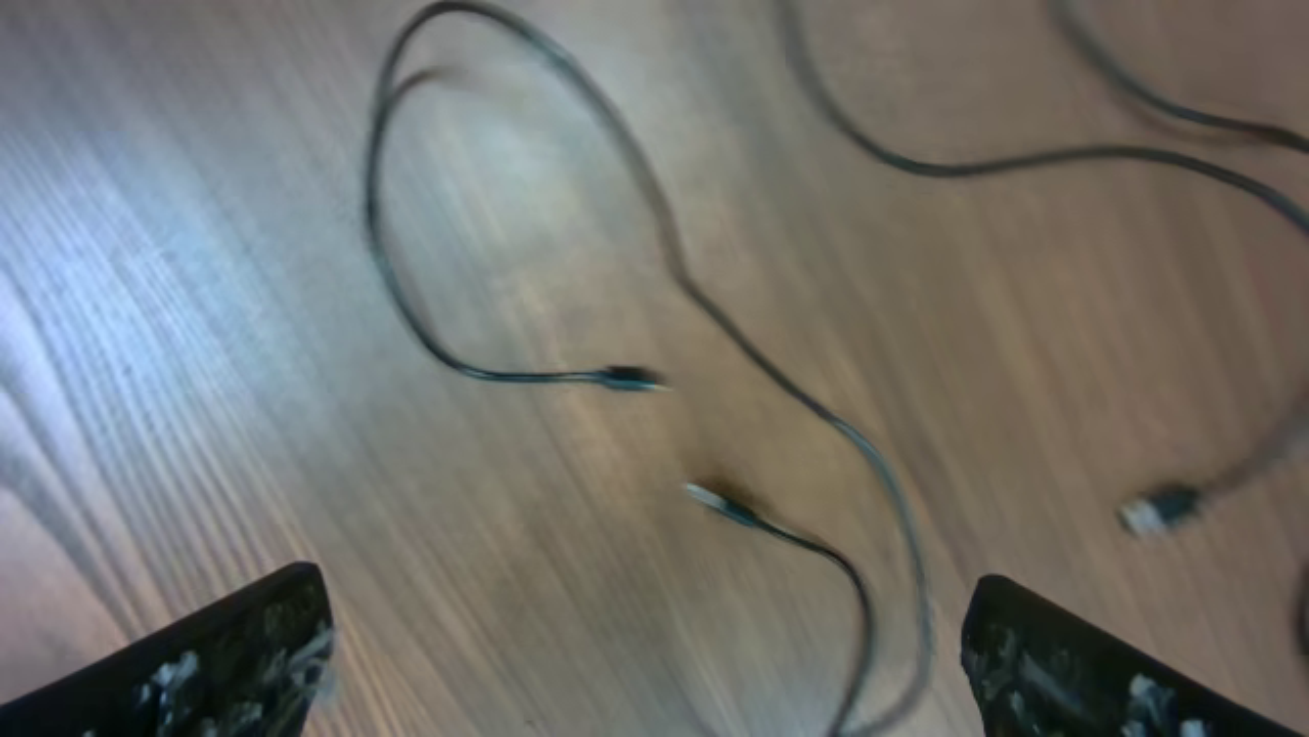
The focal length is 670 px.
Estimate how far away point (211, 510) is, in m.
0.276
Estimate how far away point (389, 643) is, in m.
0.288
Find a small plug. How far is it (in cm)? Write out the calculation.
Position in the image: (1160, 508)
Opposite edges: (1126, 527), (1201, 489)
Size in the image = √((1201 − 1126)² + (527 − 489)²) = 84 px
Actual size ≈ 3.7 cm
Depth = focal length × actual size / size in the image = 670 × 3.7 / 84 = 29.5 cm
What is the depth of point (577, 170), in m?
0.261
